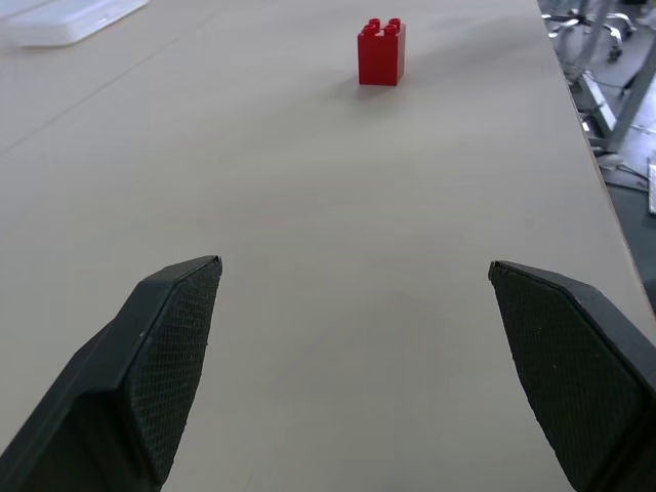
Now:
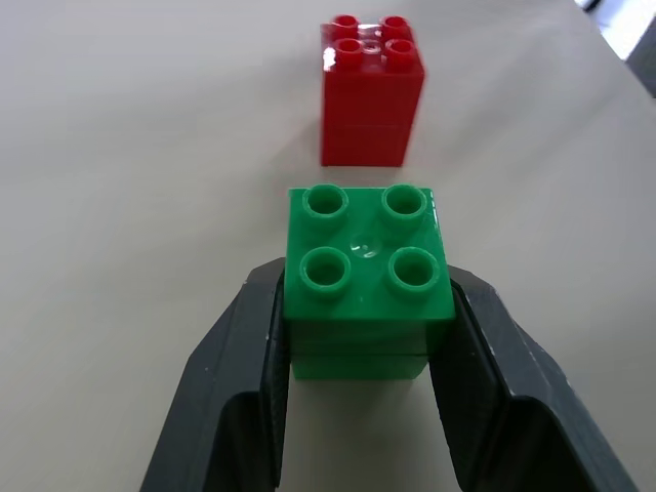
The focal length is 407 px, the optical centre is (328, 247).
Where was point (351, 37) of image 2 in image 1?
moved
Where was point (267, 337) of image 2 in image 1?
on the gripper
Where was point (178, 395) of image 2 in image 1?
on the gripper
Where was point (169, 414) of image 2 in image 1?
on the gripper
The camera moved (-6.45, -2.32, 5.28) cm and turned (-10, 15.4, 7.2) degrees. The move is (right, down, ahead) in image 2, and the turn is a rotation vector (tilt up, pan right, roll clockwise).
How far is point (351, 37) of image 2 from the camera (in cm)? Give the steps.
Match in image 1: it moved, so can't triangulate
Estimated depth: about 13.3 cm
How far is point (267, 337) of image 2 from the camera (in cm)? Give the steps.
Match in image 1: it moves with the camera, so can't triangulate
Estimated depth: about 6.4 cm
